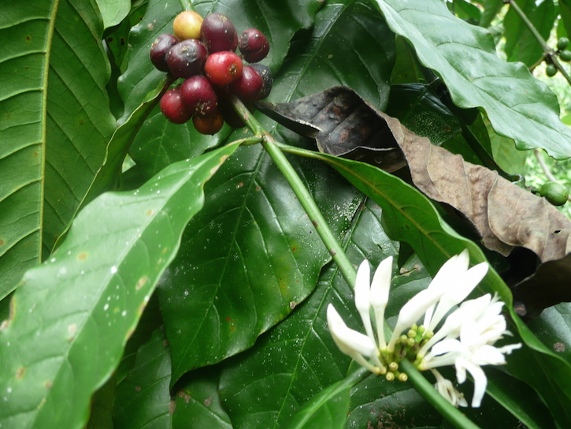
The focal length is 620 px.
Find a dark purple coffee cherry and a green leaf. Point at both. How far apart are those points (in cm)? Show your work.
Dark purple coffee cherry: pixel (187, 58), depth ≈ 22.1 cm
Green leaf: pixel (246, 259), depth ≈ 23.7 cm
Difference in the image plane ≈ 7.5 cm
Depth difference = 23.7 - 22.1 = 1.6 cm
Total distance = sqrt(difference in the image plane^2 + depth difference^2) = sqrt(7.5^2 + 1.6^2) = 7.7 cm
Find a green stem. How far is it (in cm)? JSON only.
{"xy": [298, 192], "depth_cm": 20.4}
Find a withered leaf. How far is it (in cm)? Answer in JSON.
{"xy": [341, 126], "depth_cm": 23.6}
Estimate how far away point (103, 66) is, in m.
0.276
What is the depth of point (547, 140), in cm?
22.9
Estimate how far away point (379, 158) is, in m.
0.226
